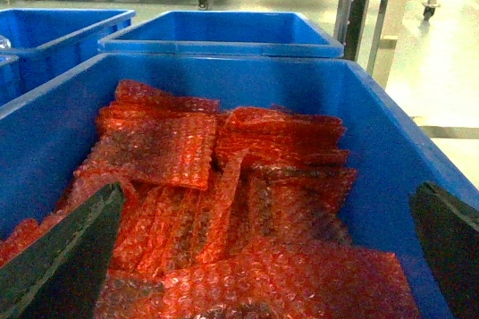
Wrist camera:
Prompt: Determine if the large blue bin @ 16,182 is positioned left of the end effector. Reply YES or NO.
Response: YES

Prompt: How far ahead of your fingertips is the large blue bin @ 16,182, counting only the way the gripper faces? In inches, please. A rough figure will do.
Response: 6

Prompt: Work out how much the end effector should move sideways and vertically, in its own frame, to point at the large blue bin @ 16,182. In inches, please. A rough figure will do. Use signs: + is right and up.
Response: [-8, -5]

